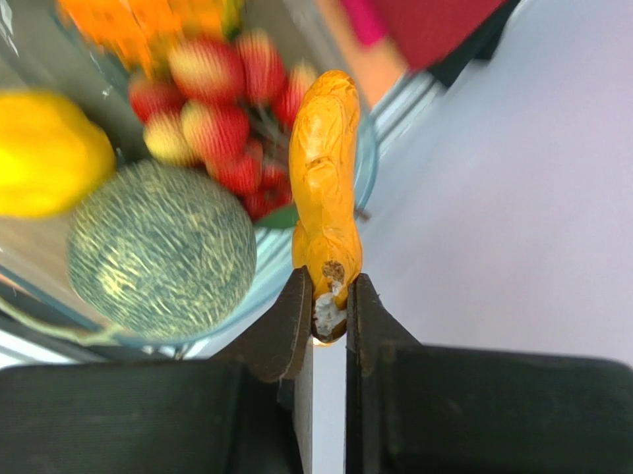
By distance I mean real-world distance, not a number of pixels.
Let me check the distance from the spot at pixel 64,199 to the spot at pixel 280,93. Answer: 15.3 centimetres
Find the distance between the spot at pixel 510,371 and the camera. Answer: 3.3 centimetres
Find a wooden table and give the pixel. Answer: not found
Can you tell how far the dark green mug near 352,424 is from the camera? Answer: no dark green mug in this image
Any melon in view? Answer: yes
